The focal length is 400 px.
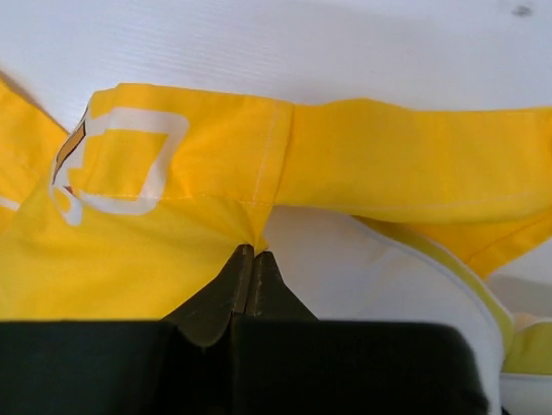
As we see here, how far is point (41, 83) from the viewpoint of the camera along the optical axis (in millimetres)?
305

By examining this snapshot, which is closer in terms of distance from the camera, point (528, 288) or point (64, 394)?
point (64, 394)

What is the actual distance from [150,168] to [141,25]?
0.123 metres

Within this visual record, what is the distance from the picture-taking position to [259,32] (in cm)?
30.1

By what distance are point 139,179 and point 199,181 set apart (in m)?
0.038

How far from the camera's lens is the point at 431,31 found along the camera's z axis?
302 millimetres

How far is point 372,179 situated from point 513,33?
16.4cm

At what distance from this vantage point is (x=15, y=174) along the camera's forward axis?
0.312m

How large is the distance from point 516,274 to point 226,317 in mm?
329

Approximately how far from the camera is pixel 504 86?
0.308 m

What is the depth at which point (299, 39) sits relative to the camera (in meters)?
0.302

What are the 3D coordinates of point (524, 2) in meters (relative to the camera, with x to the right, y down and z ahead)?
(0.187, -0.154, 0.299)

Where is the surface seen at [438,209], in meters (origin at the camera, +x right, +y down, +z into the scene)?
(0.112, 0.001, 0.274)

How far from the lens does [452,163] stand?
10.96 inches

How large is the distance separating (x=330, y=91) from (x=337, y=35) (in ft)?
0.138

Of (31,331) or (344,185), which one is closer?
(31,331)

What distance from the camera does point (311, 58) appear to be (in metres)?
0.304

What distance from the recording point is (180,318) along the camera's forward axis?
81 millimetres

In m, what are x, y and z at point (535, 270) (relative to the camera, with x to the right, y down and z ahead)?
(0.217, 0.052, 0.330)

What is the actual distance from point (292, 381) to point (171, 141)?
9.73 inches

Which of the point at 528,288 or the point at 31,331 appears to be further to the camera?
the point at 528,288
